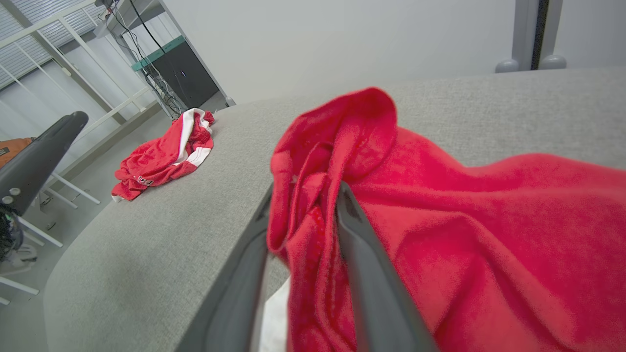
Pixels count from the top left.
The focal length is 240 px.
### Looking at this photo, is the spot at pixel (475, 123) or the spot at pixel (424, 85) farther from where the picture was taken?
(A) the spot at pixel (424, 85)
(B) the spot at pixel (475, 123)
A

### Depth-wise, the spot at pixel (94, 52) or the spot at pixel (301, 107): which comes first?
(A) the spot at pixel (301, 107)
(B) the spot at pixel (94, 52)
A

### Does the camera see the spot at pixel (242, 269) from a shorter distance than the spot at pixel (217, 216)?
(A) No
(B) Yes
B

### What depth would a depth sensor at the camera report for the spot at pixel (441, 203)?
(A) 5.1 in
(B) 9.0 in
A

